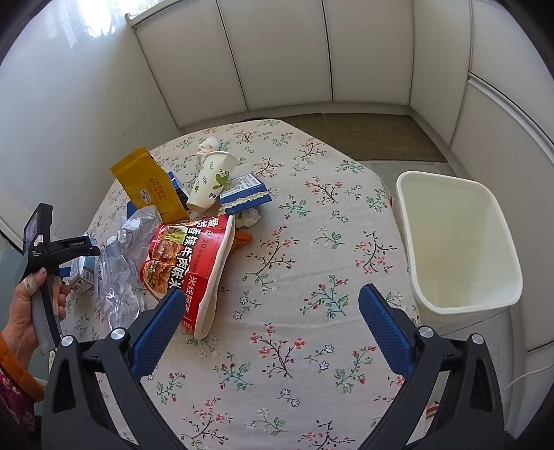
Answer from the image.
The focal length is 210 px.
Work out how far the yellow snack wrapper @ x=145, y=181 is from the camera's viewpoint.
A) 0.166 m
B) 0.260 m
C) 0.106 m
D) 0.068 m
B
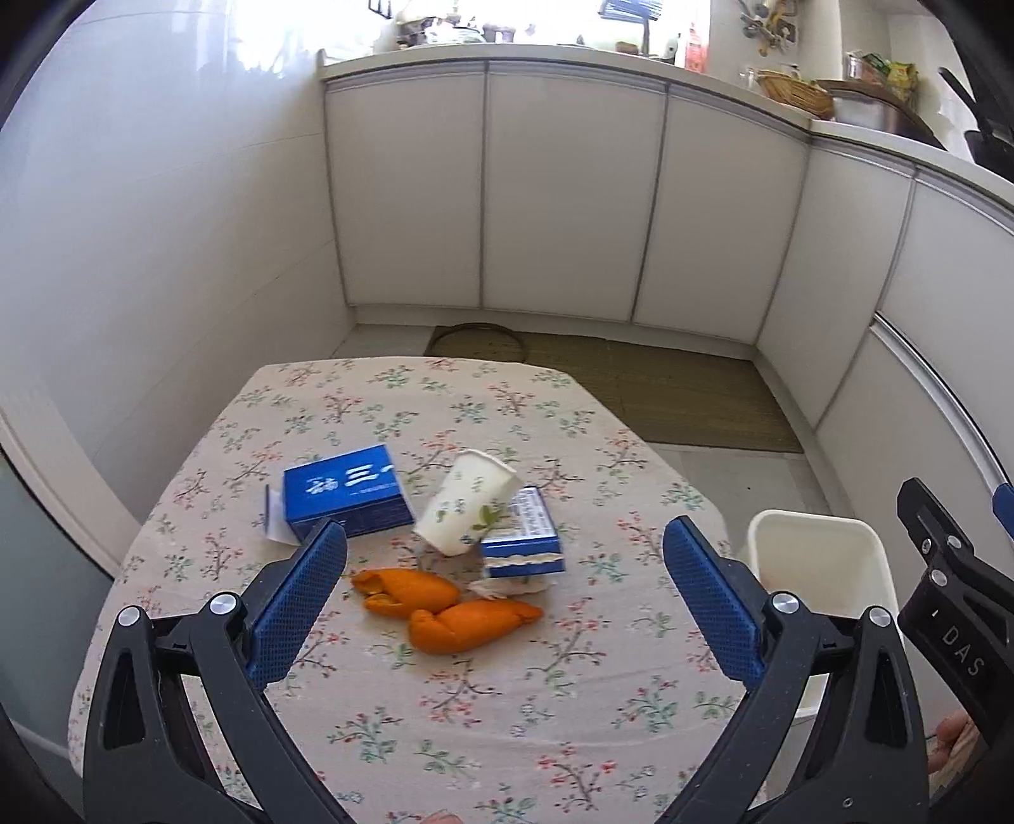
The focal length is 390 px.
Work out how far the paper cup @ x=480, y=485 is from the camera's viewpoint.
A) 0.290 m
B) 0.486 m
A
